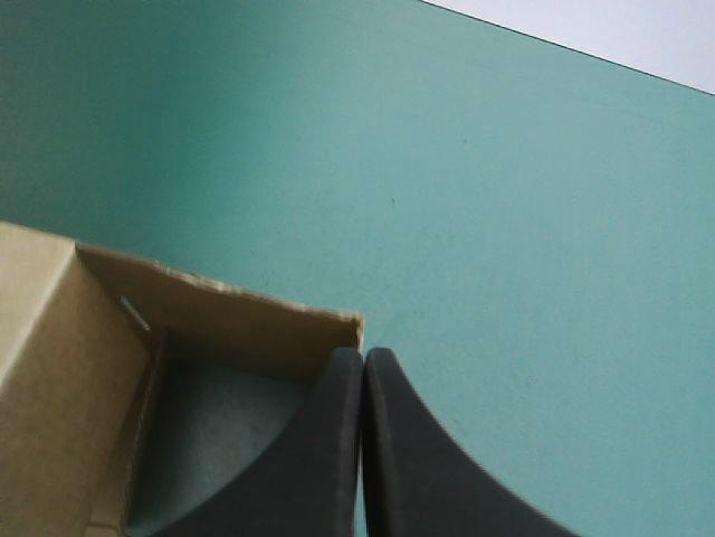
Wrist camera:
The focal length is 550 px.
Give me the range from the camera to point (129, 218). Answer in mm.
396 mm.
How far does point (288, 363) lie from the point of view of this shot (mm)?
323 mm.
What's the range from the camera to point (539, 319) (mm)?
410 mm.
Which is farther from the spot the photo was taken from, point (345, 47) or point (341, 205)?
Point (345, 47).
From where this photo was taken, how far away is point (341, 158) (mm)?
443 mm.
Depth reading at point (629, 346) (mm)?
411 mm.
